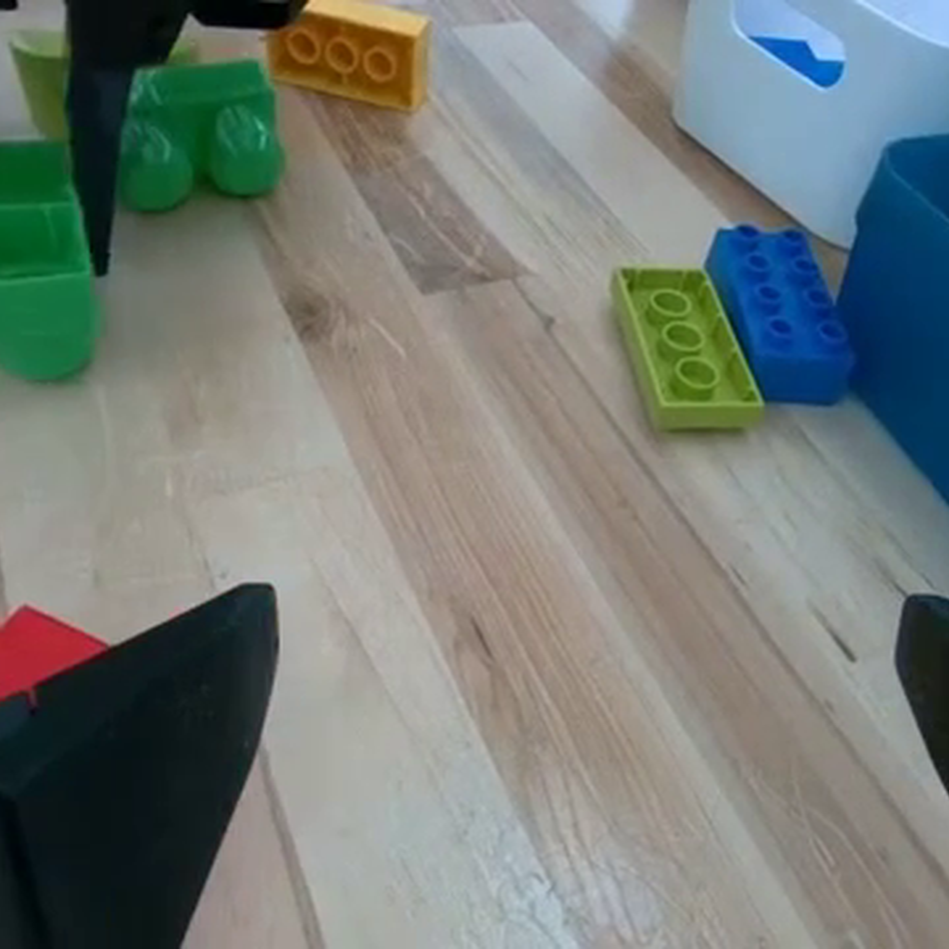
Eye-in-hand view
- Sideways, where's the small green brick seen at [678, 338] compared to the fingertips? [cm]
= right: 4.2
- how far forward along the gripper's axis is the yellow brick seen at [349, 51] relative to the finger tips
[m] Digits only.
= 0.289
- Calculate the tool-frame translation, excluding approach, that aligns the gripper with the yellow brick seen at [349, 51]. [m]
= left: 0.077, up: 0.096
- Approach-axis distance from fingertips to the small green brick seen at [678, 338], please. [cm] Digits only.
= 17.6
